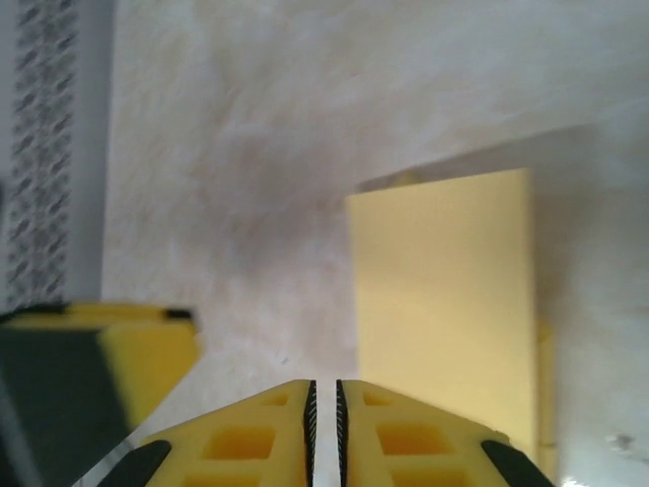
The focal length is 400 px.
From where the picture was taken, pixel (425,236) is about 6.4 in away.
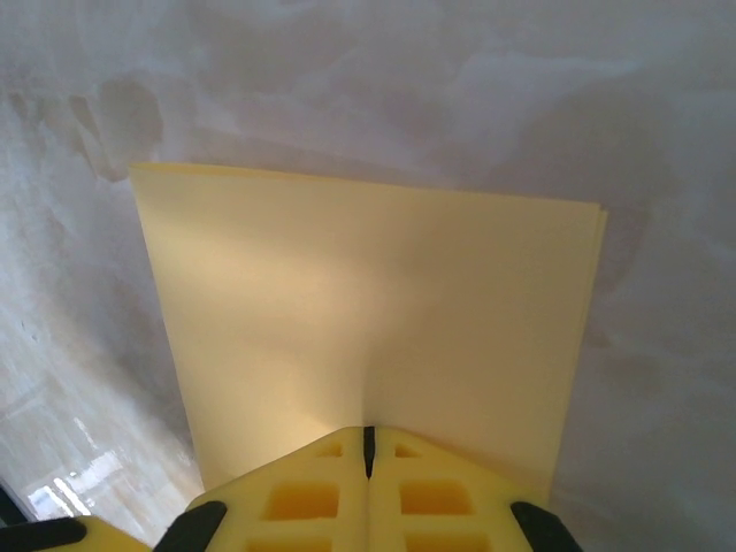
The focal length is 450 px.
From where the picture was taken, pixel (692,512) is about 2.5 in away.
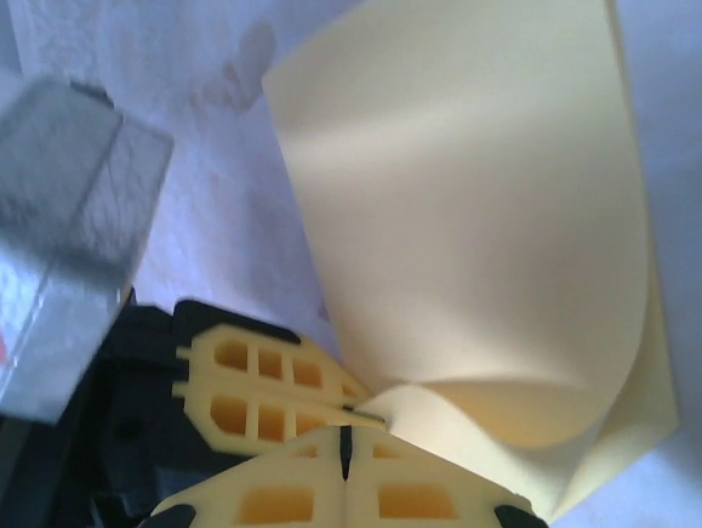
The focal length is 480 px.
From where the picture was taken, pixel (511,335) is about 4.3 in away.
